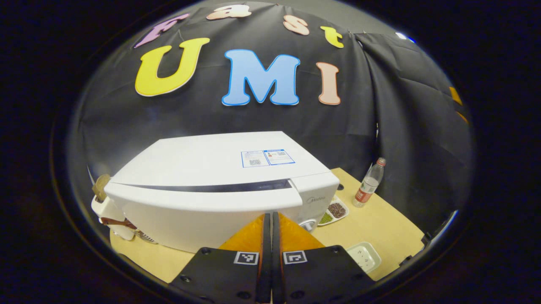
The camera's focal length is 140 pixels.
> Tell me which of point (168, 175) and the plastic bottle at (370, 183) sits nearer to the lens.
point (168, 175)
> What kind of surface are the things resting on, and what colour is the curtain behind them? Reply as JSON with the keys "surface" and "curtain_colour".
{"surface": "table", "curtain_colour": "black"}
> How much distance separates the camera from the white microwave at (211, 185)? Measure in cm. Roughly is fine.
16
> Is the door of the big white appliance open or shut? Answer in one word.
Shut
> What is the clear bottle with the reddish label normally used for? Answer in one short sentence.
It is used to hold a drink.
